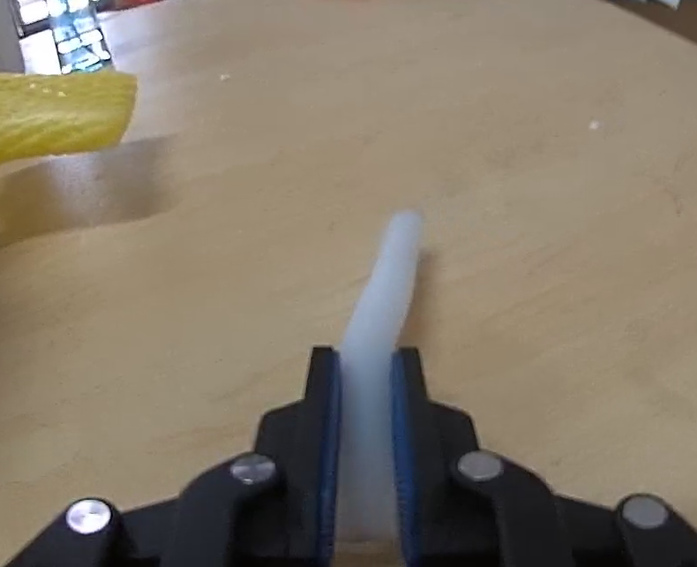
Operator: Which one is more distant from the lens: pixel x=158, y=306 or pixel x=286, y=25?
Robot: Pixel x=286, y=25 is the farther one.
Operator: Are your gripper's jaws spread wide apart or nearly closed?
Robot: The jaws are nearly closed, with just a narrow gap between them.
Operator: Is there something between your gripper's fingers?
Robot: Yes, a whitish stick-like object.
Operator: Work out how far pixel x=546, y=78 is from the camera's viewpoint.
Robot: I'd say 28.3 cm.
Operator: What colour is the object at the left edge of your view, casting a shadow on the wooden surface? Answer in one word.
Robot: Yellow
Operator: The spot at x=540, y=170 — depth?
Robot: Looks like 21.9 cm.
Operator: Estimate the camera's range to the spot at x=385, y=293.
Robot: Close to 14.5 cm.
